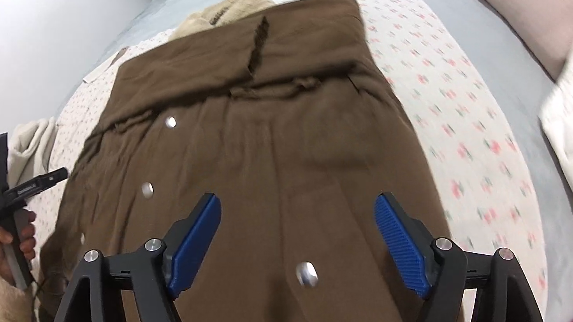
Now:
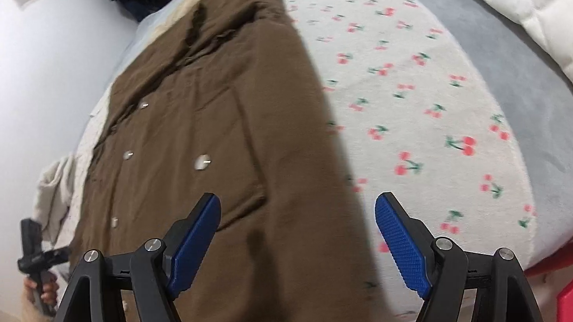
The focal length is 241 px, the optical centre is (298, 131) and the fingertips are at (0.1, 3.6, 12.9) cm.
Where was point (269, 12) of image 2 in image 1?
[372, 81]
